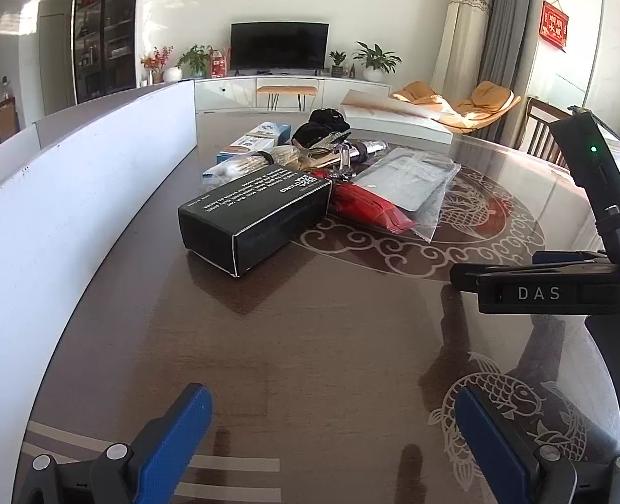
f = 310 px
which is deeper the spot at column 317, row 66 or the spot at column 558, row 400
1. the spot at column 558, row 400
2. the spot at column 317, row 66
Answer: 2
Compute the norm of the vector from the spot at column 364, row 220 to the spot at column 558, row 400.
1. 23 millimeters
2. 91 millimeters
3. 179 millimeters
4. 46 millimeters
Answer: 3
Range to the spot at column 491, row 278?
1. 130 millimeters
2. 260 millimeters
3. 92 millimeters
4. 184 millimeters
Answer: 1
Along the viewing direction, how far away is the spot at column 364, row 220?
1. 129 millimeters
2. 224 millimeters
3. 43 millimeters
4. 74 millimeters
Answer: 2
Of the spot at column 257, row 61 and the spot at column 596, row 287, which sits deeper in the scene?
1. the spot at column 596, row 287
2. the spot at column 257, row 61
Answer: 2
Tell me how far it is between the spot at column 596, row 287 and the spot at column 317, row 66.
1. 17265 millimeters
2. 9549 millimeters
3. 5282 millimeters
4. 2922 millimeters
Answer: 4
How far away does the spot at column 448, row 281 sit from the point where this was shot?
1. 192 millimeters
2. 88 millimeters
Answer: 1
